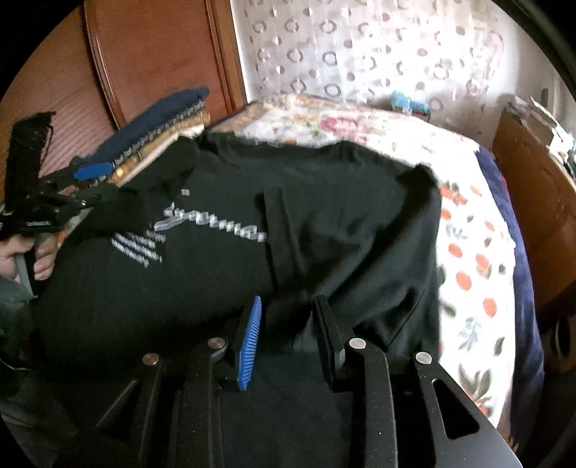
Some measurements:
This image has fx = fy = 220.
(1) Which is farther from the spot the photo was taken from, the surface at (138, 138) or the surface at (400, 321)?
Solution: The surface at (138, 138)
(2) Please tell me the depth of the surface at (381, 291) as seen from the camera. A rough figure will do.
Solution: Approximately 6 inches
(3) Does the surface at (381, 415) sit beyond the 4 inches mark from the camera? Yes or no?
Solution: No
(4) Estimate the distance from the camera to the surface at (386, 283). A rough figure will do.
Solution: Approximately 6 inches
(5) Determine whether the surface at (397, 67) is positioned farther from the camera than the surface at (133, 332). Yes or no?
Solution: Yes
(6) How distant is the surface at (400, 321) from the surface at (381, 415)? A rough figure will do.
Solution: Approximately 4 inches
(7) I'd like to know the distance between the surface at (386, 283) and the surface at (138, 138). A rough figure will do.
Solution: Approximately 15 inches
